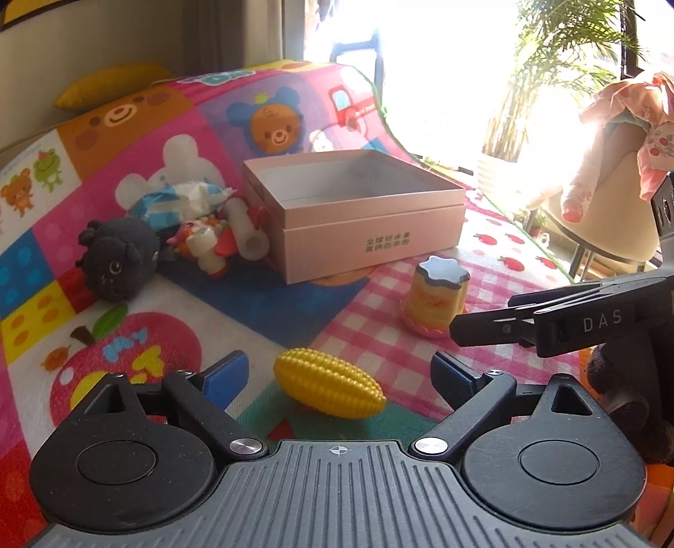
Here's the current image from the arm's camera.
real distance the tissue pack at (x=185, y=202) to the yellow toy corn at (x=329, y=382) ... 9.7 inches.
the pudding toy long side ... 2.4 inches.
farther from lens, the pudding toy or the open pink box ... The open pink box.
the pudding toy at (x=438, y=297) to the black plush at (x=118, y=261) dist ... 9.7 inches.
